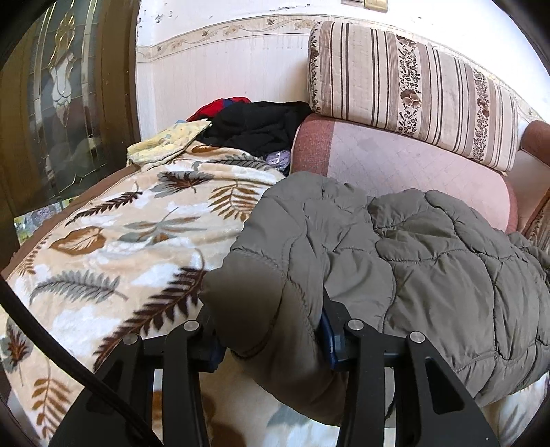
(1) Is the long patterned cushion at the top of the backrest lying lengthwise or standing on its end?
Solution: Lying lengthwise
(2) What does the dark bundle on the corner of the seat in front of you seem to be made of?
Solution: It seems to be made of soft fabric.
(3) Of the point at (x=266, y=361) and the sofa at (x=395, y=161), which sits deeper in the scene?
Solution: The sofa at (x=395, y=161).
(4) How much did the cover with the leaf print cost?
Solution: Can't tell from the photo
(5) Judge whether the leaf-print blanket at (x=113, y=240) lies more than 20 centimeters away from the camera.
Solution: Yes.
